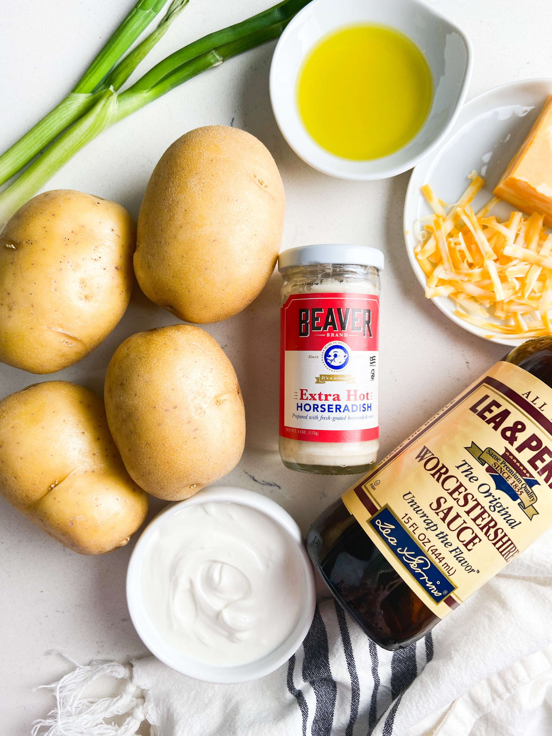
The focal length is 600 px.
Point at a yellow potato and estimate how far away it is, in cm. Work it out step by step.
Location: (210, 225)
Endpoints: (188, 321), (233, 128)
Span in pixels = sqrt((233 - 188)^2 + (321 - 128)^2) = 198 px
True span: about 8.2 cm
Distance = focal length * true span / span in pixels = 600 * 8.2 / 198 = 24.8 cm
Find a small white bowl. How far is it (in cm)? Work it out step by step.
Location: (179, 658)
Endpoints: (197, 678), (246, 490)
Span in pixels = sqrt((246 - 197)^2 + (678 - 490)^2) = 194 px
True span: about 9.2 cm
Distance = focal length * true span / span in pixels = 600 * 9.2 / 194 = 28.5 cm
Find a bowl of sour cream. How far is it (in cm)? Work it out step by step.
Location: (222, 585)
Endpoints: (215, 486), (228, 682)
Span in pixels = sqrt((228 - 215)^2 + (682 - 486)^2) = 196 px
True span: about 9.3 cm
Distance = focal length * true span / span in pixels = 600 * 9.3 / 196 = 28.5 cm
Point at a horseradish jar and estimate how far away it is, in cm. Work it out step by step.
Location: (329, 358)
Endpoints: (329, 472), (331, 245)
Span in pixels = sqrt((331 - 329)^2 + (472 - 245)^2) = 227 px
True span: about 10.1 cm
Distance = focal length * true span / span in pixels = 600 * 10.1 / 227 = 26.7 cm
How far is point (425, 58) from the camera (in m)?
0.288
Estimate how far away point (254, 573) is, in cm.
28.5
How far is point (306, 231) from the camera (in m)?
0.307
